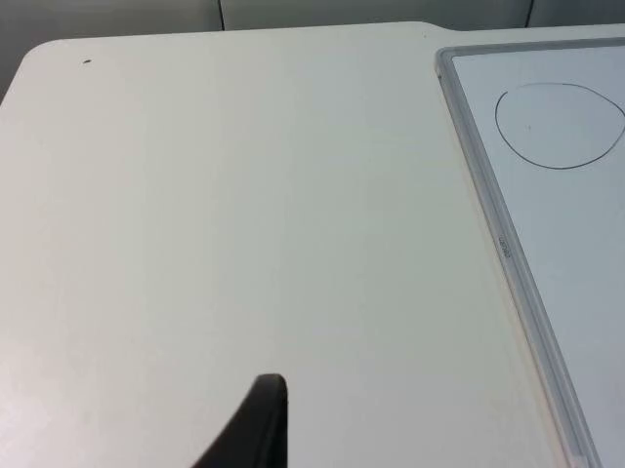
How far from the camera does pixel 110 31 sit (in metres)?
0.804

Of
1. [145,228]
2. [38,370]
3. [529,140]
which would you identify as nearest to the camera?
[38,370]

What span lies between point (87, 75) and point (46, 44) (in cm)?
9.9

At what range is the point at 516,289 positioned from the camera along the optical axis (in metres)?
0.470

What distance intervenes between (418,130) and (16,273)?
393mm

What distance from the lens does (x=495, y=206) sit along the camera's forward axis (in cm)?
52.7

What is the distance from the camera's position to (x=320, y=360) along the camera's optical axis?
17.22 inches

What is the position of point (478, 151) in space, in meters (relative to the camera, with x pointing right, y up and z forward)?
(0.155, 0.089, 0.574)

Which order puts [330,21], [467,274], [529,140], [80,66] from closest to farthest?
1. [467,274]
2. [529,140]
3. [80,66]
4. [330,21]

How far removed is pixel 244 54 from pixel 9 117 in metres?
0.268

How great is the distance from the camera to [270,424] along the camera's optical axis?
0.089 metres

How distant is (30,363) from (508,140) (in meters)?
0.458

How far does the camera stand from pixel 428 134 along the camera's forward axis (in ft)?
1.971

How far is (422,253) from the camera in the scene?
1.639ft

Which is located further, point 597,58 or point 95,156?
point 597,58

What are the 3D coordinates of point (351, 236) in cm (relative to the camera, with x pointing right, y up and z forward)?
(3.0, 0.7, 51.5)

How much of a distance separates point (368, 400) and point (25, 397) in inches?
9.54

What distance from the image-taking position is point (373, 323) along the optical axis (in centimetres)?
45.6

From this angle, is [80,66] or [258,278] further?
[80,66]

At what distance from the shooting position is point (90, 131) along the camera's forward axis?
62.6cm

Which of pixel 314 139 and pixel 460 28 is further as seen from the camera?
pixel 460 28

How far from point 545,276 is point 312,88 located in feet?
1.076

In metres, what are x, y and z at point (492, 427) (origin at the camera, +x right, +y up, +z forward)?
(0.117, -0.121, 0.400)
